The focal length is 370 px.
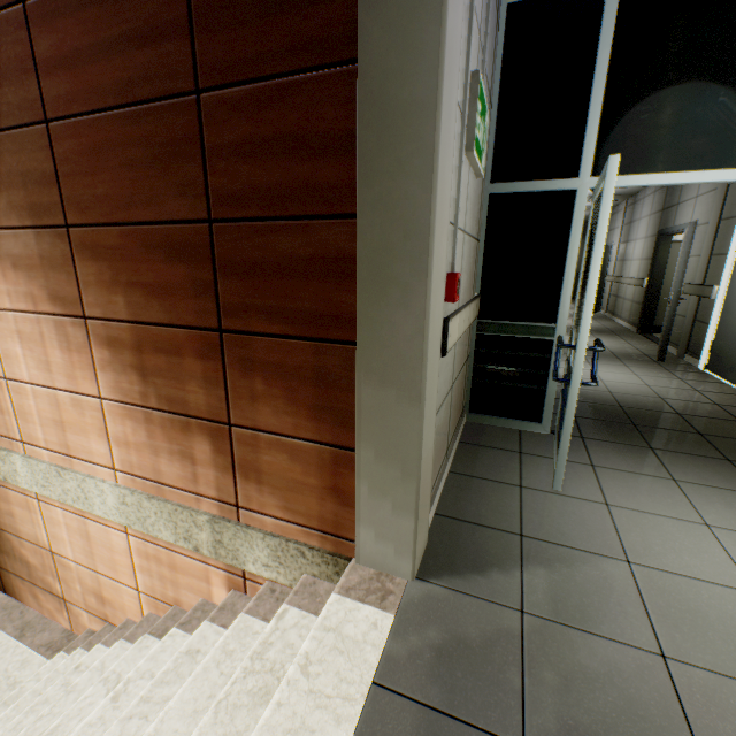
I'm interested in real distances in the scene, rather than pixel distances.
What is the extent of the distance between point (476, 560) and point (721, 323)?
555 cm

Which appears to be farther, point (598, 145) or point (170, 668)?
point (598, 145)

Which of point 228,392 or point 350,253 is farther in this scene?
point 228,392

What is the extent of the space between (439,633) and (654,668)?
78 cm

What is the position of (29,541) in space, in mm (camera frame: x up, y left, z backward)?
(-1482, 2899, -3150)

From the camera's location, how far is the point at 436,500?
2.24 metres

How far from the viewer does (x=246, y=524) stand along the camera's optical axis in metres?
2.08

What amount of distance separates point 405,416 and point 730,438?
3.48 m

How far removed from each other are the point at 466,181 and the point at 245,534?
234cm

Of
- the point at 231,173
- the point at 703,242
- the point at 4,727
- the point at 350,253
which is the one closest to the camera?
the point at 350,253

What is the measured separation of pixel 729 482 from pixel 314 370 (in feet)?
9.83

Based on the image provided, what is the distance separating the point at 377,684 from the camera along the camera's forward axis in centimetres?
130

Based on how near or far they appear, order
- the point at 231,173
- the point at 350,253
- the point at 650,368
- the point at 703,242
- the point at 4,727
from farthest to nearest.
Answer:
1. the point at 703,242
2. the point at 650,368
3. the point at 4,727
4. the point at 231,173
5. the point at 350,253

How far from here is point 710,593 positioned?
1.68m

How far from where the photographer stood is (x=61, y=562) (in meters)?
3.03

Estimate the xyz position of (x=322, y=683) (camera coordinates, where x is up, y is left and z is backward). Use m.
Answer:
(-1.11, 0.16, -1.30)

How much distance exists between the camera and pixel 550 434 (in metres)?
3.25

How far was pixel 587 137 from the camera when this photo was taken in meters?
2.64

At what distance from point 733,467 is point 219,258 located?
378cm

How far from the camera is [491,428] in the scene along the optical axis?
3.35m

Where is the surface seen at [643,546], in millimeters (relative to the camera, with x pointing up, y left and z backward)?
(-950, -1463, -1954)

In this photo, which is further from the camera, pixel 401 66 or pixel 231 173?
pixel 231 173

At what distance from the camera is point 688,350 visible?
5.88m
